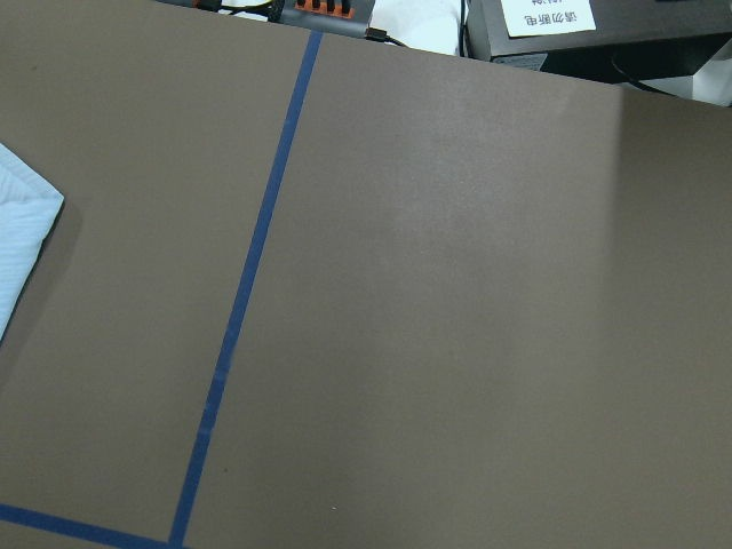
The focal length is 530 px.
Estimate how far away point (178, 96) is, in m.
0.420
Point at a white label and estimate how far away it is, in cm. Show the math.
Pixel: (530, 17)
Opposite edges: (506, 18), (593, 18)
Size in pixels = 593 - 506 = 87 px
Physical size ≈ 7.9 cm
Depth = focal length · physical size / size in pixels = 530 · 7.9 / 87 = 48.1 cm
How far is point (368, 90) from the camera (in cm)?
42.3
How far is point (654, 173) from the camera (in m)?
0.409
